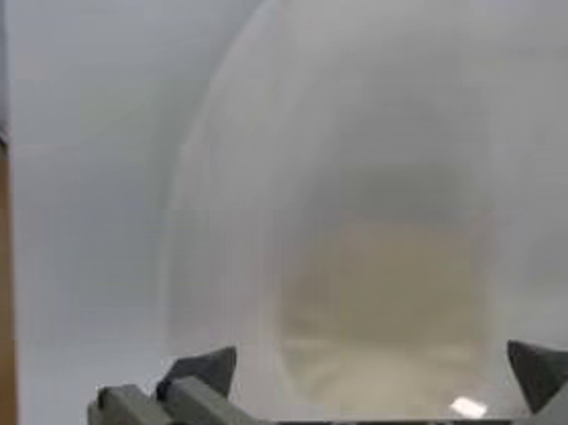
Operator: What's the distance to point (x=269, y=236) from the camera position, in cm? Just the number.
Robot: 26.6
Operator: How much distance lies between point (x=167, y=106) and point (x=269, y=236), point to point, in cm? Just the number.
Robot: 6.8
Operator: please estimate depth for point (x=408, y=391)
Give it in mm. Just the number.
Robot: 273
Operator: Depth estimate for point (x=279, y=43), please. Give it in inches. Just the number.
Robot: 9.8
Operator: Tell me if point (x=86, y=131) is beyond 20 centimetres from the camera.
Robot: Yes.
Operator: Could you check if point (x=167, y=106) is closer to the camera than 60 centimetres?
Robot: Yes.
